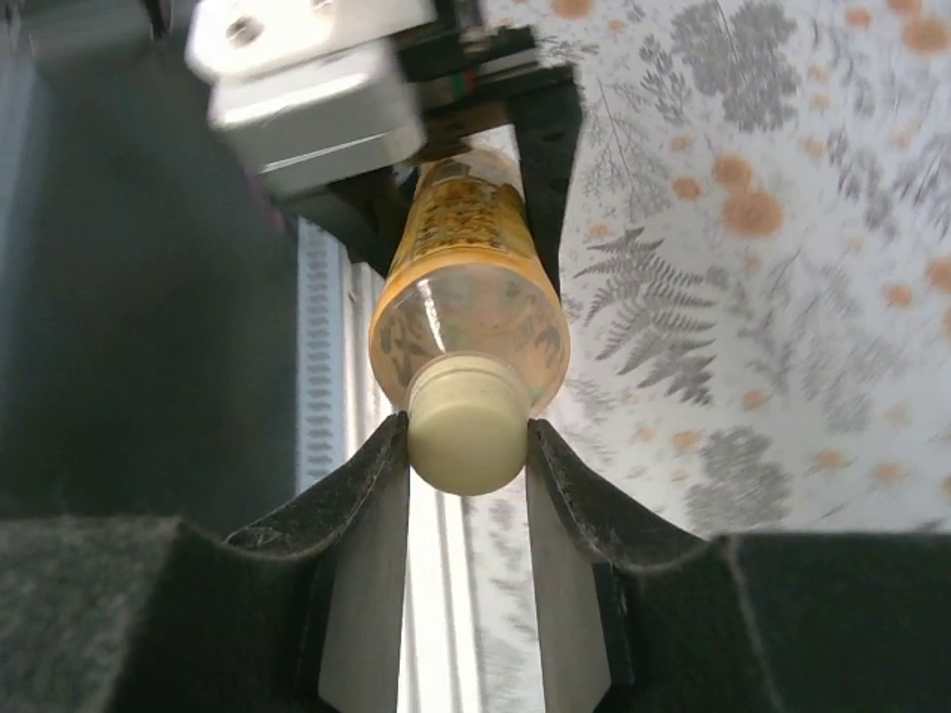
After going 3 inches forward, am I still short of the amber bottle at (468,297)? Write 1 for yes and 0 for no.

0

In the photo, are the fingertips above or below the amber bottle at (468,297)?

below

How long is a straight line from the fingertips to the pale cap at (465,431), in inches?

~0.7 inches

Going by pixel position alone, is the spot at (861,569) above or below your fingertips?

below

